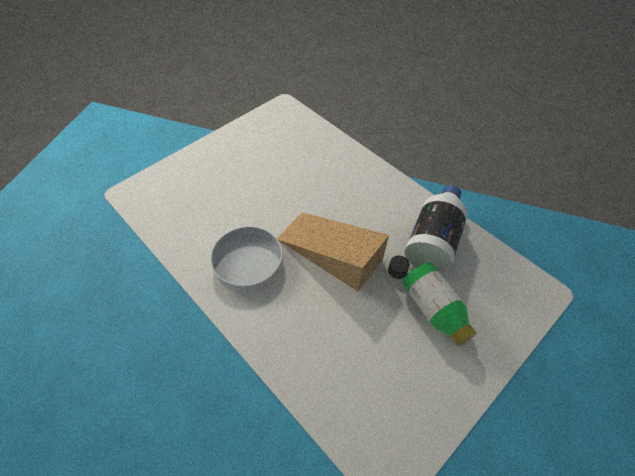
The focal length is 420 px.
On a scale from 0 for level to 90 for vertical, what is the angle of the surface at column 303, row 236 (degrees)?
23
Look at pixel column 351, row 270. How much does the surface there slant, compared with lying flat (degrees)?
89
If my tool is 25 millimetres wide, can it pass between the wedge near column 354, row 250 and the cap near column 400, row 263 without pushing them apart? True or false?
false
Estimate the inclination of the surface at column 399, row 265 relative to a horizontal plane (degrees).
1
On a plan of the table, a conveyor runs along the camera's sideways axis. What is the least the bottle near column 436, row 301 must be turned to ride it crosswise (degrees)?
29
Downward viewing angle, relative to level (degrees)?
55
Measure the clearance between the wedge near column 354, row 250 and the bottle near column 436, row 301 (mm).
46
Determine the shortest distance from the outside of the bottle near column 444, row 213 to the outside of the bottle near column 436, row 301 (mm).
6
